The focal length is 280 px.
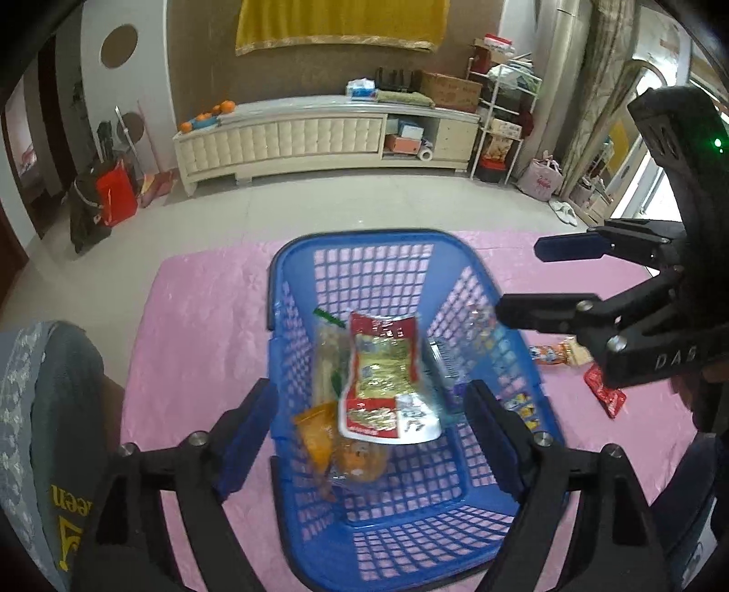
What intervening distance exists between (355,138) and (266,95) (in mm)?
609

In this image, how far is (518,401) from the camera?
0.564 ft

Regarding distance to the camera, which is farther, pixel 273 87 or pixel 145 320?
pixel 273 87

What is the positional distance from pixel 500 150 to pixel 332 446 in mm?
1769

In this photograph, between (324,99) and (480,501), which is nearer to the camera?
(480,501)

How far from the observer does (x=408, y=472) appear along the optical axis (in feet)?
0.741

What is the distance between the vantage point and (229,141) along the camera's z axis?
106.5cm

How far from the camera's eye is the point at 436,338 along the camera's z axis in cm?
27.4

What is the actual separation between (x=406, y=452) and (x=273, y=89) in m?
1.714

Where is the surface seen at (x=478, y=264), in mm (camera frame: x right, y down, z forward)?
(94, -34, 227)

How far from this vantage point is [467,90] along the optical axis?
1.129m

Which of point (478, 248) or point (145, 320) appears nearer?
point (145, 320)

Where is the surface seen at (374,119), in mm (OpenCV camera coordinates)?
(29, -913, 1175)

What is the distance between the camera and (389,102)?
1132 mm

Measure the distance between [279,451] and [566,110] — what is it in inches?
81.72

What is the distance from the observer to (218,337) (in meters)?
0.297

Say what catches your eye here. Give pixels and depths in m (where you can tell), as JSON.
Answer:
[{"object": "blurred clear blue packet", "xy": [460, 355]}, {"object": "orange-white packet", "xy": [554, 355], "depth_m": 0.296}, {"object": "blue plastic basket", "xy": [292, 255], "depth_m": 0.216}, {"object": "orange packet", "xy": [317, 437], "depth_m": 0.190}, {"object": "grey cushioned seat", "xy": [46, 410]}, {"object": "red packet", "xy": [606, 392]}]

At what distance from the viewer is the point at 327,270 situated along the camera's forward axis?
0.246m
